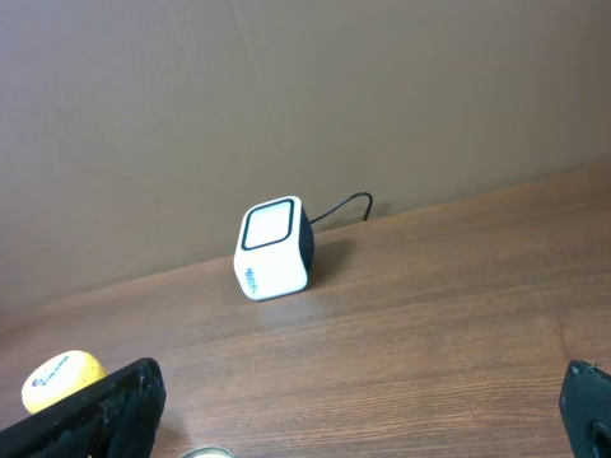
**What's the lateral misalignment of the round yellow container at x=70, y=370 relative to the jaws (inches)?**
left by 9.5 inches

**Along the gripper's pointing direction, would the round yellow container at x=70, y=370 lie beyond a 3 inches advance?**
yes

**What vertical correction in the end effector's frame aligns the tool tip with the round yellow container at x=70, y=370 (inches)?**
down by 7.0 inches

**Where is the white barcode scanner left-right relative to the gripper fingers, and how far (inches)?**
left by 4.2 inches

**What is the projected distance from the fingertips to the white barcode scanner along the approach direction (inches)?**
15.2 inches

